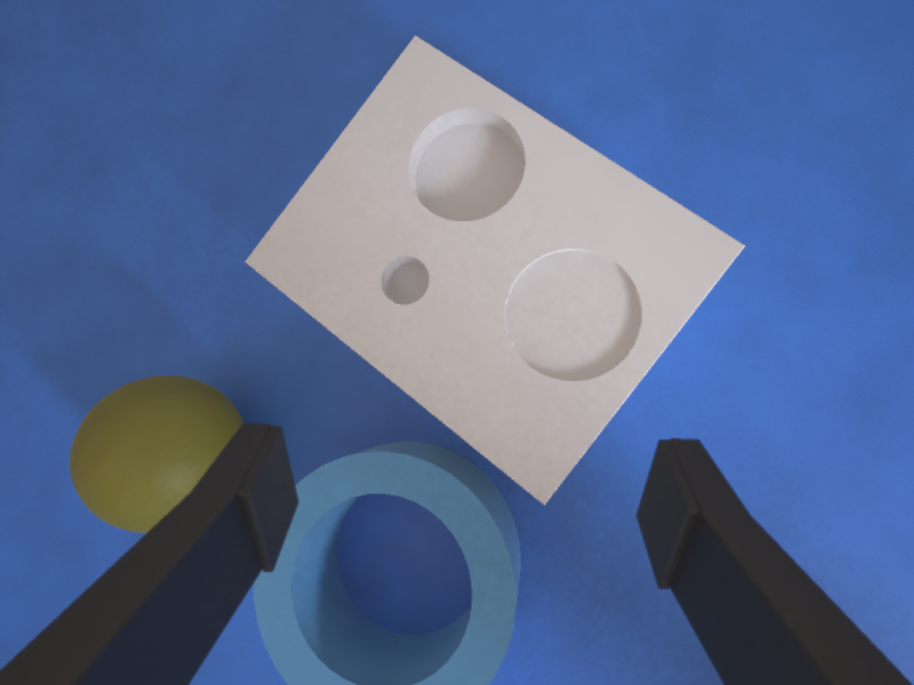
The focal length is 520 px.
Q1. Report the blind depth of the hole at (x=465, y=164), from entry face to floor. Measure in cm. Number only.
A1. 1.2

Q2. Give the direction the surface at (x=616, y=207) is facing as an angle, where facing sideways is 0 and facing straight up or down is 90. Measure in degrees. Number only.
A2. 90

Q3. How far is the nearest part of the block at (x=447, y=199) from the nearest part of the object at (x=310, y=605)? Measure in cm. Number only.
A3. 1.6

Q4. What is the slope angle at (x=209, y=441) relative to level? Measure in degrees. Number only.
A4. 66

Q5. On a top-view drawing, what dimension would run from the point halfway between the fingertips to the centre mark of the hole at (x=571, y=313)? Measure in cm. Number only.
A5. 5.2

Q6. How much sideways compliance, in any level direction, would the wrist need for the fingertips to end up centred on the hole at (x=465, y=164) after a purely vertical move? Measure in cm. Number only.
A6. 10.9

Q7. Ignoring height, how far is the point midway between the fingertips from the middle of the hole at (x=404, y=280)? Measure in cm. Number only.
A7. 7.3

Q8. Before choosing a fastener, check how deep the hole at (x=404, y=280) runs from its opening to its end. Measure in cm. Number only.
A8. 1.0

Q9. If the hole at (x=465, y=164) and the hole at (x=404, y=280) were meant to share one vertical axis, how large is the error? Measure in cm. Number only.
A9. 5.3

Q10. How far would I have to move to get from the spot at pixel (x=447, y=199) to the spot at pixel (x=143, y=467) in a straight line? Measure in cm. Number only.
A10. 16.7

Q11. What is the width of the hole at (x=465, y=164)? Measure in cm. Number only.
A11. 4.8

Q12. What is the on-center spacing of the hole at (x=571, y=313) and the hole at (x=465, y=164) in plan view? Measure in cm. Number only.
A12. 7.5

